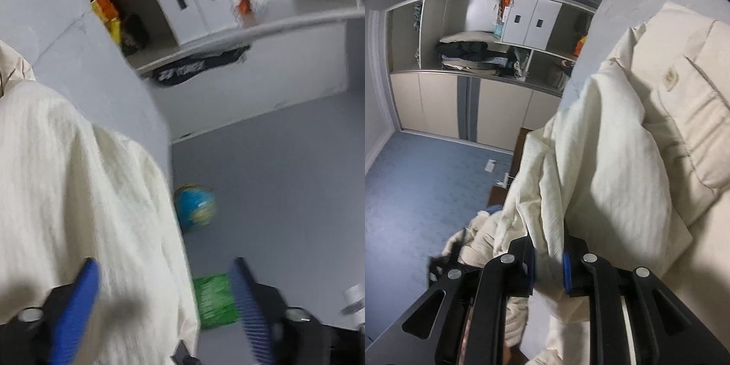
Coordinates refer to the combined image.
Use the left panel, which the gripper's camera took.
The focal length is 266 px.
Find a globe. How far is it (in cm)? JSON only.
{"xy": [195, 207], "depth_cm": 163.7}
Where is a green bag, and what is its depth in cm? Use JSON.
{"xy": [214, 299], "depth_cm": 140.5}
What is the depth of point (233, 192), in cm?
203.8
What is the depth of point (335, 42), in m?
1.67
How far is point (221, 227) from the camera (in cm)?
190.7
